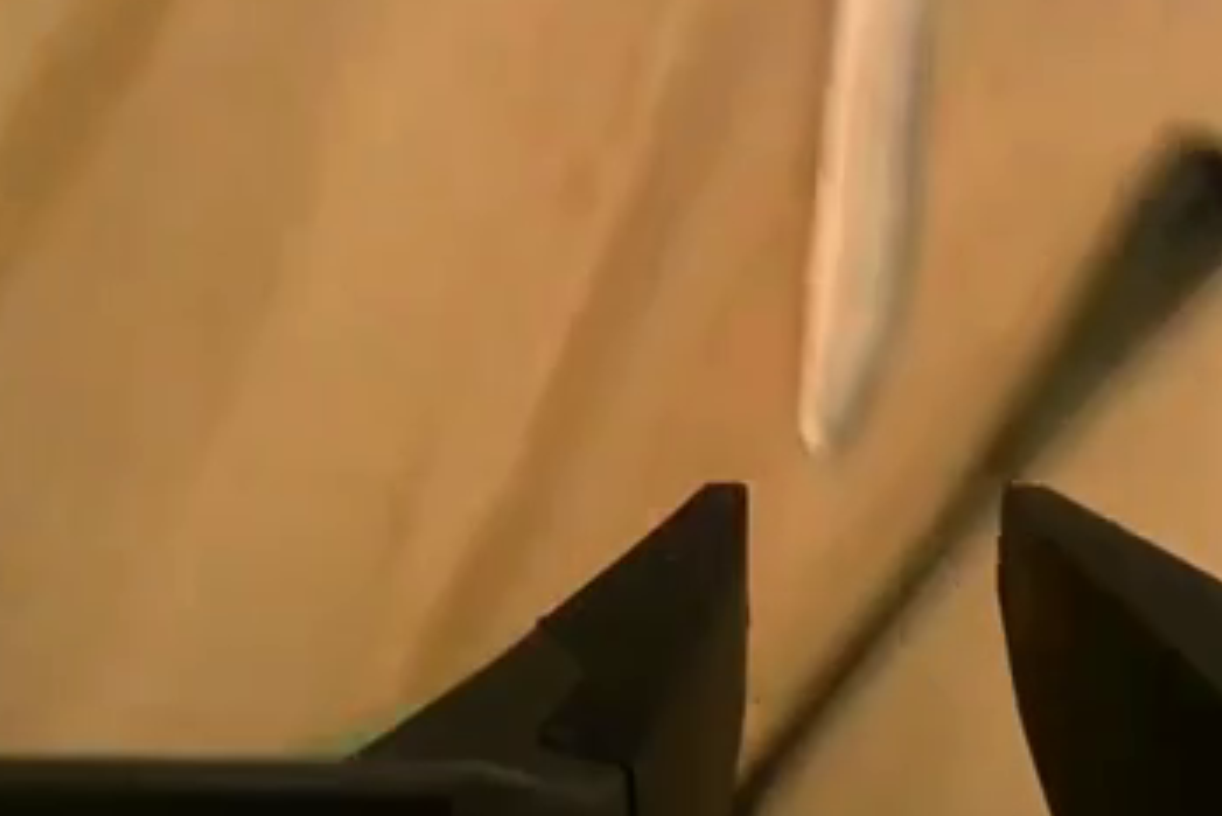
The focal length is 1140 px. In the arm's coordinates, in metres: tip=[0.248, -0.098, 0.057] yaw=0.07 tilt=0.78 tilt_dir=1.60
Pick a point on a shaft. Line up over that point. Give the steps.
Shaft: pixel (796, 730)
Where the gripper would land: (791, 658)
Gap right in the image ~ 0.000 m
Gap up in the image ~ -0.010 m
Image right, in the arm's axes = (cos(yaw), sin(yaw)) = (cos(0.07), sin(0.07)) = (0.998, 0.070)
Image up, in the arm's axes = (-sin(yaw), cos(yaw)) = (-0.070, 0.998)
Move = gap right * image right + gap up * image up = 0.000 * (0.998, 0.070) + (-0.010) * (-0.070, 0.998) = (0.001, -0.010) m
New position = tip + move = (0.248, -0.098) + (0.001, -0.010) = (0.249, -0.108) m
Length of the move = sqrt(0.001**2 + (-0.010)**2) = 0.010 m
Lined up before moving (within 0.02 m)? 0.010 < 0.02, so yes
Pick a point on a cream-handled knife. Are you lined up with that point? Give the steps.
Cream-handled knife: pixel (856, 155)
Where the gripper would land: (791, 658)
Gap right in the image ~ 0.013 m
Gap up in the image ~ 0.090 m
Image right, in the arm's axes = (cos(yaw), sin(yaw)) = (cos(0.07), sin(0.07)) = (0.998, 0.070)
Image up, in the arm's axes = (-sin(yaw), cos(yaw)) = (-0.070, 0.998)
Move = gap right * image right + gap up * image up = 0.013 * (0.998, 0.070) + 0.090 * (-0.070, 0.998) = (0.007, 0.091) m
New position = tip + move = (0.248, -0.098) + (0.007, 0.091) = (0.255, -0.007) m
Length of the move = sqrt(0.007**2 + 0.091**2) = 0.091 m
Lined up (within 0.02 m)? 0.091 >= 0.02, so no
